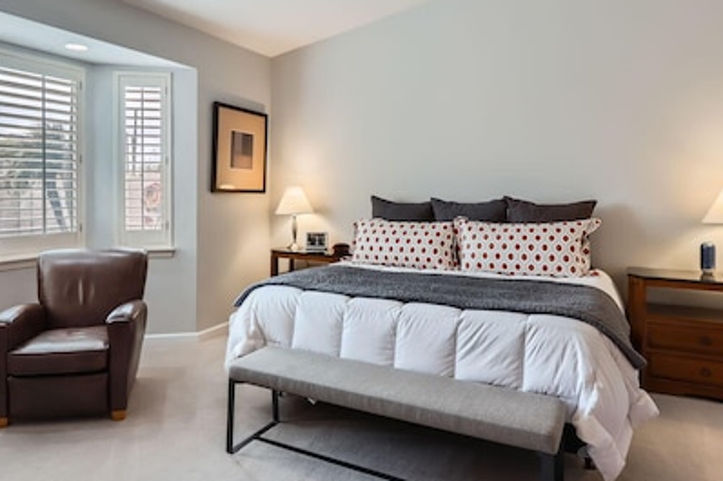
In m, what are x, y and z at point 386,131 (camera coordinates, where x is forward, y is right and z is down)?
(4.72, 0.20, -1.00)

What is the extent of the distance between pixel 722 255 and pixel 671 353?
0.80 meters

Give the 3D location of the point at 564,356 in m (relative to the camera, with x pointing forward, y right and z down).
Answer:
(2.30, 0.82, 0.47)

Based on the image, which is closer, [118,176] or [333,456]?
[333,456]

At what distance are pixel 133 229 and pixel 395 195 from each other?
2259 mm

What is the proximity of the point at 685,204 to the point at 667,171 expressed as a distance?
251 millimetres

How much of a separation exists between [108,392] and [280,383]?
3.66 ft

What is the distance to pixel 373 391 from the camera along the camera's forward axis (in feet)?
7.55

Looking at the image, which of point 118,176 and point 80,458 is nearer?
point 80,458

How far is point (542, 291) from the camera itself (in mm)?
2990

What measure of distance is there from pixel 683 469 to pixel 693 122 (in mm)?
2315

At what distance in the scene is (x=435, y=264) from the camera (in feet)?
12.7

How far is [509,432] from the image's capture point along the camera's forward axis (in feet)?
6.61

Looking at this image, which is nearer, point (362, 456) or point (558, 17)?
point (362, 456)

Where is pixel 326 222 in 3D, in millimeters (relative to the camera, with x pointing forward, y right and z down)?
(5030, -360, -188)

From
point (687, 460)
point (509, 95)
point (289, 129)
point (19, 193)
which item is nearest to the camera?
point (687, 460)

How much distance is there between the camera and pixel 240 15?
400 centimetres

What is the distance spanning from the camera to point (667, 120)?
151 inches

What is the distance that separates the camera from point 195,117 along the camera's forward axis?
4146 millimetres

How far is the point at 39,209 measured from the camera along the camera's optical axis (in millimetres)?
3711

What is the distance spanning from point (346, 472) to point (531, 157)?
2.82 meters

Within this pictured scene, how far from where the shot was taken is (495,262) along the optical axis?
3.71 metres

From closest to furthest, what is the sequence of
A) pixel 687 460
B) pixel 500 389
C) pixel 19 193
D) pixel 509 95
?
pixel 500 389, pixel 687 460, pixel 19 193, pixel 509 95
